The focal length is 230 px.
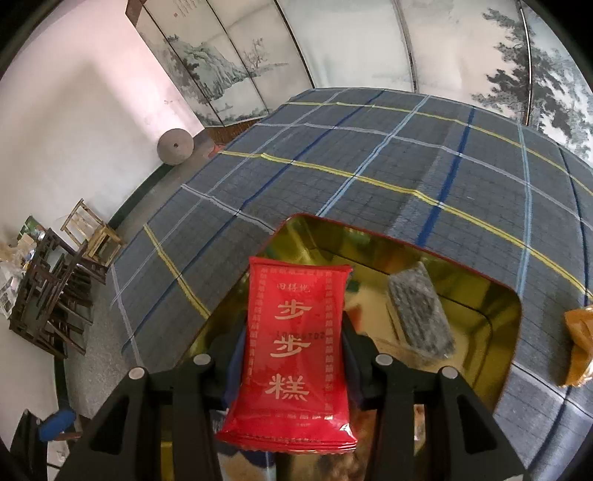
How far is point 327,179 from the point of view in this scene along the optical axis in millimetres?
259

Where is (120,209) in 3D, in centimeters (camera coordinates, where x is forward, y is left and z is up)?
(220.3, 214.4, 57.5)

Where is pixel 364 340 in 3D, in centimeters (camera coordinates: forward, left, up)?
(9.0, -3.1, -3.7)

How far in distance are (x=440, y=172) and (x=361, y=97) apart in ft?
1.004

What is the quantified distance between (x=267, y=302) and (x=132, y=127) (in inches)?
116.88

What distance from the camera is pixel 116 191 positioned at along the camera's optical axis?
2090 millimetres

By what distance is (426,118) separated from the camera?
0.906 ft

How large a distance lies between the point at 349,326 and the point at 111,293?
0.398m

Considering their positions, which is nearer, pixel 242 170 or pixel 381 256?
pixel 381 256

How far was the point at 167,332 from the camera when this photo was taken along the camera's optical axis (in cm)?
21.2

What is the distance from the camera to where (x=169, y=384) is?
0.064m

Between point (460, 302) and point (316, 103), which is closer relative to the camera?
point (460, 302)

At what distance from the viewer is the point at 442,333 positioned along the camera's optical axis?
9.9 centimetres

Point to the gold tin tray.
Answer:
(497,315)

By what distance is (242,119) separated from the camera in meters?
1.475

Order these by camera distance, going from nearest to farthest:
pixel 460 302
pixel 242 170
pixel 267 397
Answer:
1. pixel 267 397
2. pixel 460 302
3. pixel 242 170

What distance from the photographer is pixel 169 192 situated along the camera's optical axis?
206.0 cm

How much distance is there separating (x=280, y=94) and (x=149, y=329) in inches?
53.44
